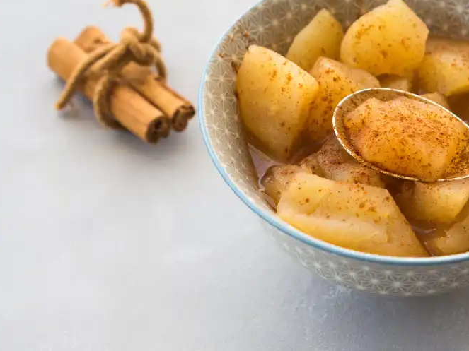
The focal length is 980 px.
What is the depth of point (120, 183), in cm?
38.1
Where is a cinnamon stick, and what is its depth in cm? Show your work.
Pixel: (119, 96)
Edge pixels: (50, 46), (166, 135)
Apparent size = sqrt((166 - 50)^2 + (135 - 46)^2) = 146 px
Actual size: about 5.9 cm
Depth = focal length * actual size / apparent size = 980 * 5.9 / 146 = 39.6 cm
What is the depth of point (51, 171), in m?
0.39
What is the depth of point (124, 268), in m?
0.35
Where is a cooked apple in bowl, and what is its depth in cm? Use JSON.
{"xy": [395, 135], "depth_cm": 32.2}
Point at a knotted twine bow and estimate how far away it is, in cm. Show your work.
Pixel: (116, 61)
Edge pixels: (61, 109), (150, 11)
Apparent size = sqrt((150 - 61)^2 + (109 - 11)^2) = 132 px
Actual size: about 5.3 cm
Depth = focal length * actual size / apparent size = 980 * 5.3 / 132 = 39.3 cm
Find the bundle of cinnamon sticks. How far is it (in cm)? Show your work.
Pixel: (128, 91)
Edge pixels: (54, 42), (183, 129)
Apparent size = sqrt((183 - 54)^2 + (129 - 42)^2) = 156 px
Actual size: about 6.3 cm
Depth = focal length * actual size / apparent size = 980 * 6.3 / 156 = 39.6 cm
